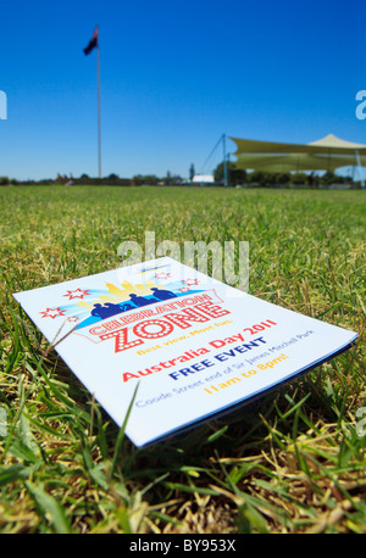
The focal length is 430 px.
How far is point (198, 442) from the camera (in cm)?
25.3
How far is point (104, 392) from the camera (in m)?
0.243
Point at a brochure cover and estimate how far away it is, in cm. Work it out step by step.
Location: (175, 342)
Opposite edges: (31, 318), (345, 347)
Size in the image = √((345 − 31)² + (347 − 318)²) = 315 px
Actual size ≈ 21.5 cm
Depth = focal length × actual size / size in the image = 430 × 21.5 / 315 = 29.3 cm
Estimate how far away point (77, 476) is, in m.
0.237
